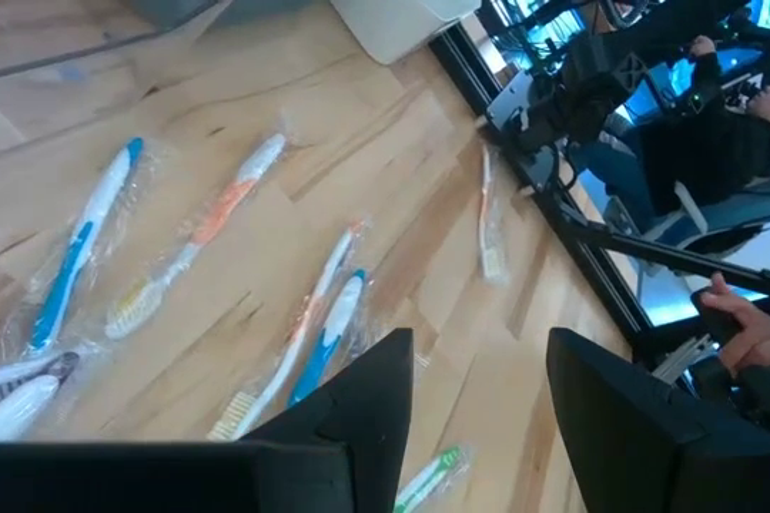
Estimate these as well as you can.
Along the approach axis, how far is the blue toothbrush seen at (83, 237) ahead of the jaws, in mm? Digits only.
108

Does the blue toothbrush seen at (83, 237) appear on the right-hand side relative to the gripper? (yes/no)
No

